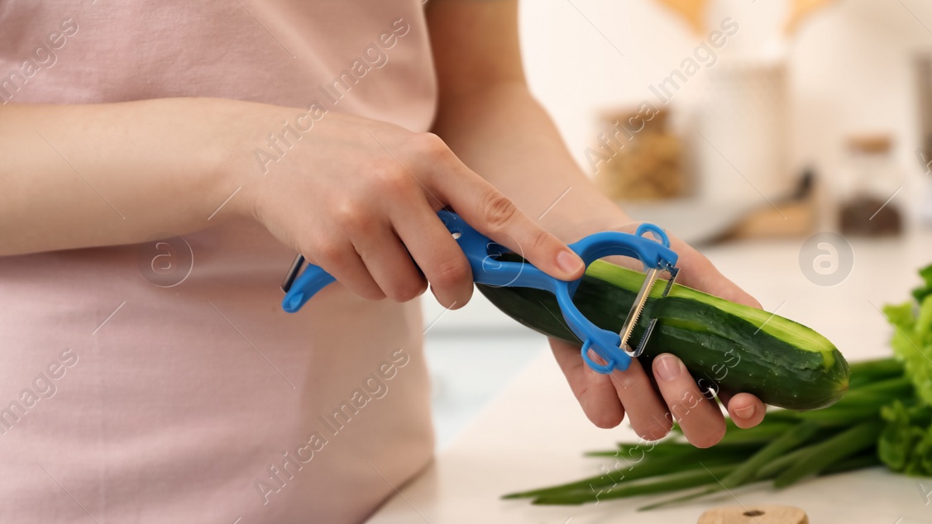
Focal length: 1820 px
Q: How long is the glass jar seen at x=870, y=187, measured along its longest visible side? Reply in plain English.
A: I'd say 0.3 feet.
Q: Quick check: width of the glass jar seen at x=870, y=187? Reply in plain English.
A: I'd put it at 0.2 feet.
Q: Length of the blue vegetable peeler seen at x=523, y=273? Reply in plain English.
A: 0.6 feet.
Q: Find the distance between the blue vegetable peeler seen at x=523, y=273 and the glass jar seen at x=870, y=187. Reply in plain English.
A: Just about 3.2 feet.
Q: Find which of the blue vegetable peeler seen at x=523, y=273 and the glass jar seen at x=870, y=187 lies farther from the camera. Reply in plain English.
A: The glass jar.
